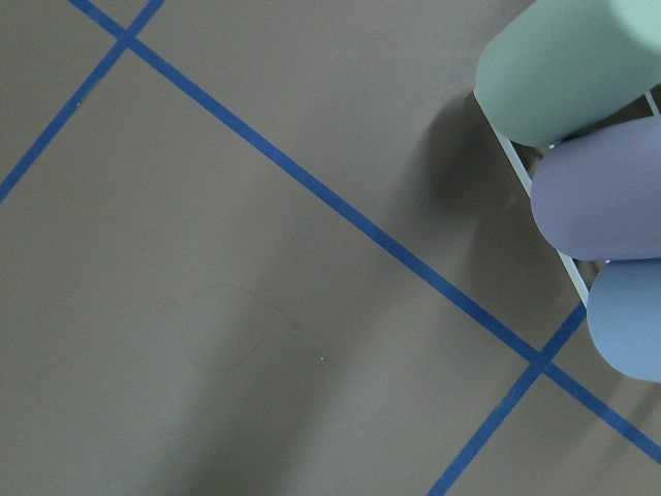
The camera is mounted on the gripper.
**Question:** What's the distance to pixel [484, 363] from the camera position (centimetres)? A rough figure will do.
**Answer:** 35 cm

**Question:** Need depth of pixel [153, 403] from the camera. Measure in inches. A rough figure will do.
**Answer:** 14 in

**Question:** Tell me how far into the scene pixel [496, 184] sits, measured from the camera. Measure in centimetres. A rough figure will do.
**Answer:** 35 cm

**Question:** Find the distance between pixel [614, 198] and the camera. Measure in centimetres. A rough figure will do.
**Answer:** 23 cm

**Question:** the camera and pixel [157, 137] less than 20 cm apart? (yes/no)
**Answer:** No

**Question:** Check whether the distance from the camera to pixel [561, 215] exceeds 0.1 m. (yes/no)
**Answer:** Yes

